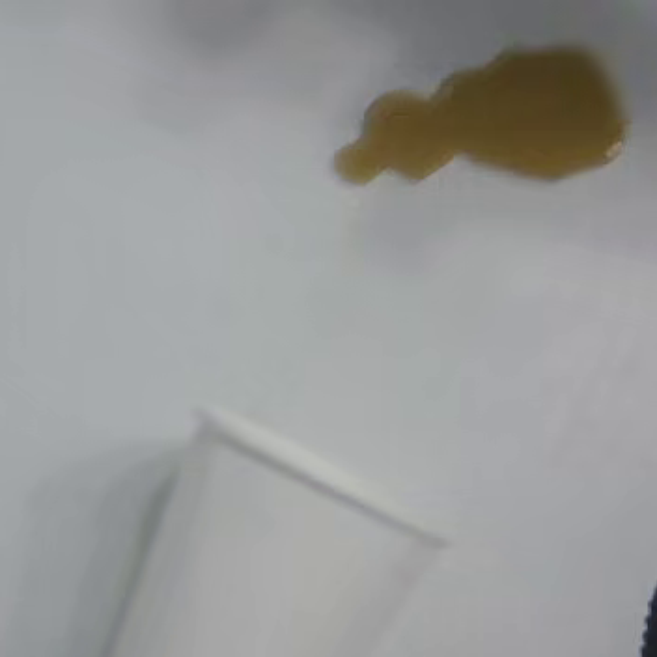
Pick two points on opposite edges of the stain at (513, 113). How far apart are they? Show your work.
True size ~ 7.4 cm
Opposite edges: (364, 115), (621, 113)
Size in pixels = sqrt((621 - 364)**2 + (115 - 113)**2) = 257 px
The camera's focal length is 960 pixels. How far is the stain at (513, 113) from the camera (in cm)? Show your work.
Depth = focal length * true size / size in pixels = 960 * 7.4 / 257 = 27.6 cm
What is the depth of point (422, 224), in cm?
27.5
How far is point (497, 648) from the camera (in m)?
0.254
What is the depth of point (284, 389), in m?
0.267
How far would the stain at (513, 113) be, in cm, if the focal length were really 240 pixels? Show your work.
Depth = focal length * true size / size in pixels = 240 * 7.4 / 257 = 6.9 cm
